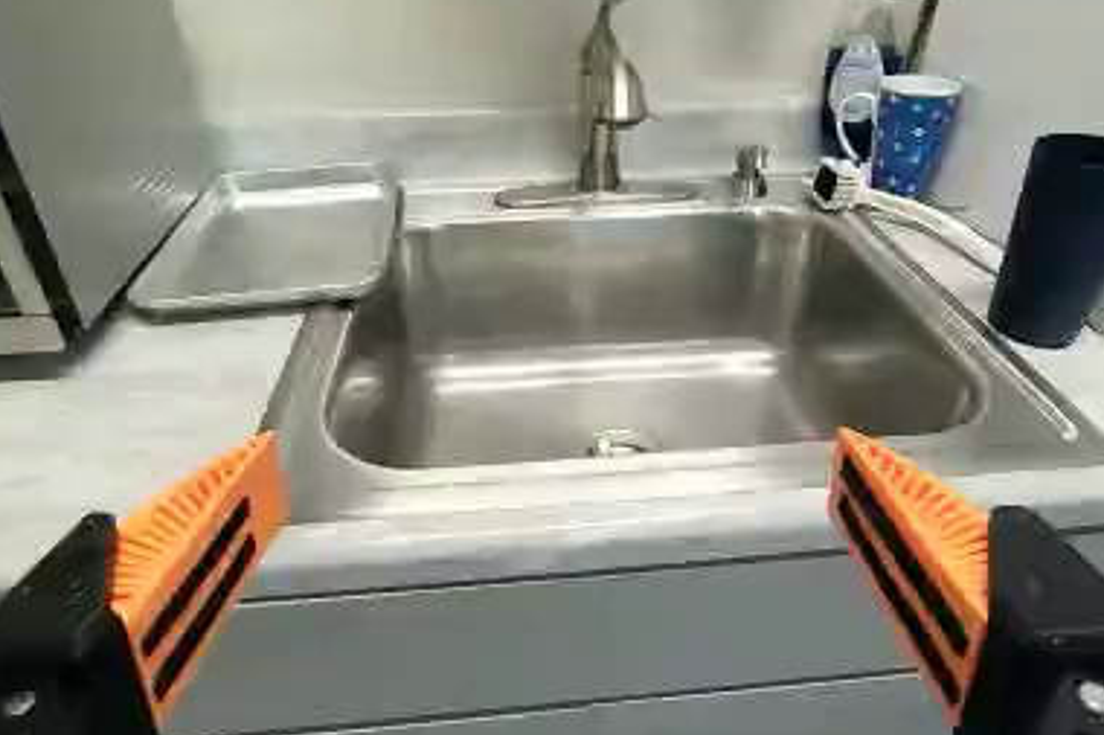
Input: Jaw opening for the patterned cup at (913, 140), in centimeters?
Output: Best guess: 7.7 centimeters.
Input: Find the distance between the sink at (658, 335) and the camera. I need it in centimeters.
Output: It's roughly 90.7 centimeters from the lens.
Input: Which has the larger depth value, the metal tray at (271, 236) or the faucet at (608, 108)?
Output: The metal tray is the farther one.
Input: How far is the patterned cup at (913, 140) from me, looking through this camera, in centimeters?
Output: It's 80.0 centimeters away.
